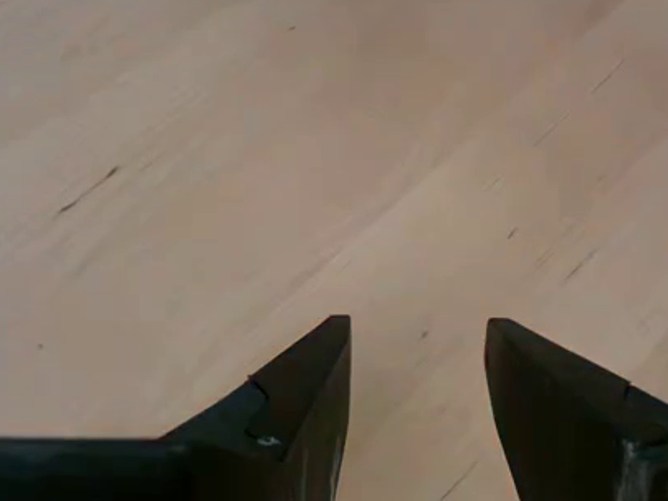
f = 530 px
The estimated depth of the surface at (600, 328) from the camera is 172 mm.
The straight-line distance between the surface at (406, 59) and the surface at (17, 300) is 149 mm.
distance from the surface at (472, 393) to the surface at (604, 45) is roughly 147 mm
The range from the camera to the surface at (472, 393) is 161 mm.
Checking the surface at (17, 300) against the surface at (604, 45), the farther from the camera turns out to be the surface at (604, 45).
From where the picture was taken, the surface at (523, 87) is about 194 mm away.
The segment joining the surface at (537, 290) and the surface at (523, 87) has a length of 77 mm.
